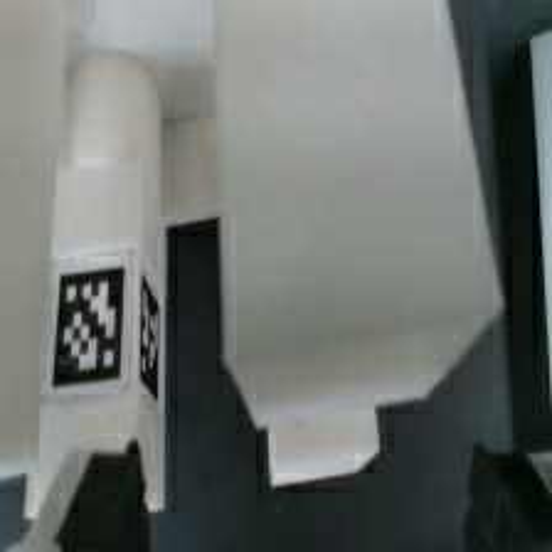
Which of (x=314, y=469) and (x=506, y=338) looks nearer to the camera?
(x=314, y=469)

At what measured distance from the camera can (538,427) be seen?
0.614 ft

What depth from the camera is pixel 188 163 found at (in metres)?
0.16

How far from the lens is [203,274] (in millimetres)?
178

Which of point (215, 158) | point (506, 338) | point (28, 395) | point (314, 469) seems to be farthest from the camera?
point (506, 338)

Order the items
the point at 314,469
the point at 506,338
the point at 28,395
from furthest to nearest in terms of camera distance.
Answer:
the point at 506,338, the point at 314,469, the point at 28,395

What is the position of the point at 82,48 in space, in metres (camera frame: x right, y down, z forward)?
(-0.069, -0.044, 0.137)

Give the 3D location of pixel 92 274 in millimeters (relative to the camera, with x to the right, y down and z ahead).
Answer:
(-57, 1, 119)

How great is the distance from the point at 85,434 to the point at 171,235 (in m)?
0.07

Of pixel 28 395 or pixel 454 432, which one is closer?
pixel 28 395

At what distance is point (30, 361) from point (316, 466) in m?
0.08

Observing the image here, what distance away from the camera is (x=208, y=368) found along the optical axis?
18.3 centimetres

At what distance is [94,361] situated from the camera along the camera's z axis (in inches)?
4.48

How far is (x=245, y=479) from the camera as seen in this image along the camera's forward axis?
0.19 m

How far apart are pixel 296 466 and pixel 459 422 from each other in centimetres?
10.3

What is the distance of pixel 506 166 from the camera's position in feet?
0.57

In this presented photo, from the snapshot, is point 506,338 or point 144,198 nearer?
point 144,198

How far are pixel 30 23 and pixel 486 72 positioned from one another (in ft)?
0.55

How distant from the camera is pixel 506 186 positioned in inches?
6.85

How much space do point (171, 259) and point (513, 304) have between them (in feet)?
0.52

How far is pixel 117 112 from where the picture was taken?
13.2 cm

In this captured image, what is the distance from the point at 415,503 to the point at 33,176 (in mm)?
178

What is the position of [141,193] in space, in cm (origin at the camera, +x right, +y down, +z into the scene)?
(-4.4, -1.4, 12.4)
